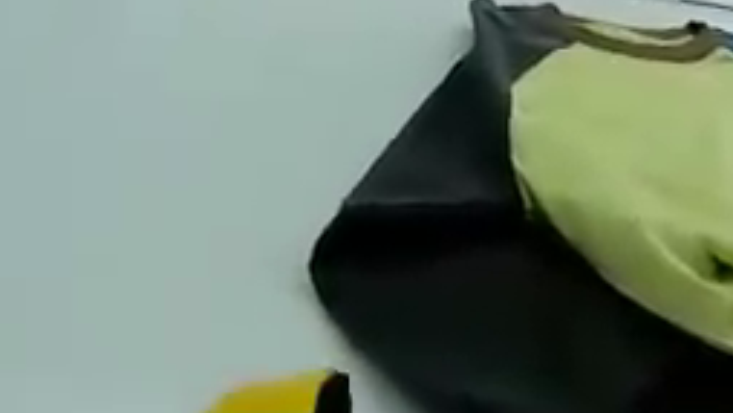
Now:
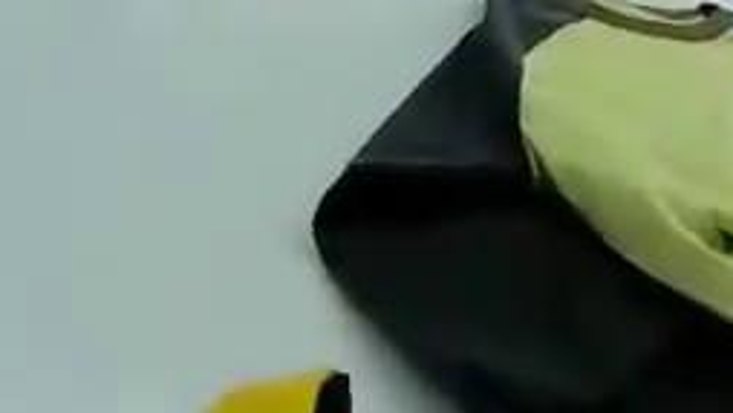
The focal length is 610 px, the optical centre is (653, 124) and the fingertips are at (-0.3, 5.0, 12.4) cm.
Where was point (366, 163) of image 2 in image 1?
[359, 204]
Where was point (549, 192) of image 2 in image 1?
[542, 224]
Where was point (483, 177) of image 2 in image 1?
[475, 212]
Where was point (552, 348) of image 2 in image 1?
[547, 384]
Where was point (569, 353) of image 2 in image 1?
[564, 389]
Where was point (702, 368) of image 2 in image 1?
[697, 400]
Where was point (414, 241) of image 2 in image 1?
[408, 278]
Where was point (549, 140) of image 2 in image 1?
[541, 173]
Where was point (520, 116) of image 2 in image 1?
[511, 151]
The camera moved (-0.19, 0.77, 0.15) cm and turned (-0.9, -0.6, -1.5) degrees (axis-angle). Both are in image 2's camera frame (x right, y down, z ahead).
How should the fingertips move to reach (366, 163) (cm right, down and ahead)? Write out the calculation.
In image 1: (359, 204)
Lens distortion: too large to triangulate
Depth by eye ~ 19.4 cm
Right of the camera ~ -10.0 cm
Down from the camera ~ 1.4 cm
Offset = (right, down, depth) - fingertips = (-10.0, 1.4, 19.4) - (-0.3, 5.0, 12.4) = (-9.7, -3.6, 7.0) cm
If I closed now, would that point be between the fingertips? no
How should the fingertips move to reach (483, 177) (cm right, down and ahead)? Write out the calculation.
In image 1: (475, 212)
Lens distortion: too large to triangulate
Depth by eye ~ 21.6 cm
Right of the camera ~ -6.2 cm
Down from the camera ~ 1.9 cm
Offset = (right, down, depth) - fingertips = (-6.2, 1.9, 21.6) - (-0.3, 5.0, 12.4) = (-5.9, -3.1, 9.2) cm
If I closed now, would that point be between the fingertips? no
